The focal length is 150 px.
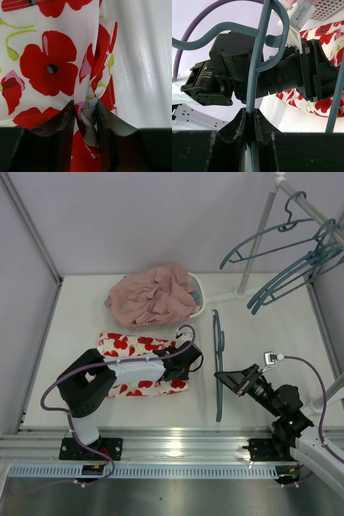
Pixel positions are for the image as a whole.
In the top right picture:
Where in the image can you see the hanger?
(255, 66)

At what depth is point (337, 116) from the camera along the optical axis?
27.1cm

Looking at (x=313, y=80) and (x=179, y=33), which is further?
(x=179, y=33)

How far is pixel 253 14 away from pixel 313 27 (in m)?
0.423

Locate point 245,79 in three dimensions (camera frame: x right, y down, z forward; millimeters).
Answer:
(-17, -9, 214)

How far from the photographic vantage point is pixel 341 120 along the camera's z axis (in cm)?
26.8

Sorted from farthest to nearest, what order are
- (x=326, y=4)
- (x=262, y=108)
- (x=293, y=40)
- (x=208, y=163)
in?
(x=262, y=108) > (x=326, y=4) > (x=293, y=40) > (x=208, y=163)

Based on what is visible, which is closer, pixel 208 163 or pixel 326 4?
pixel 208 163

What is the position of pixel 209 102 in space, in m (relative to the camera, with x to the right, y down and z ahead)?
(-0.087, 0.030, 0.267)

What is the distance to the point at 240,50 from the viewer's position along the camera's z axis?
18.5 centimetres

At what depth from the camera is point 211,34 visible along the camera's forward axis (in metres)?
0.129

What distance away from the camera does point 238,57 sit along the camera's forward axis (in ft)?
0.611

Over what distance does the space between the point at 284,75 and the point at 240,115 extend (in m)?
0.137

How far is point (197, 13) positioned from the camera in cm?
75.8

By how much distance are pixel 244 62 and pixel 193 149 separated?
0.169 m

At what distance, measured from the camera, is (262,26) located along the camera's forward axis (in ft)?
0.374

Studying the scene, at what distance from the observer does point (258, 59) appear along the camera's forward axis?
0.120m

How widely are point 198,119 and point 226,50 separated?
323 mm
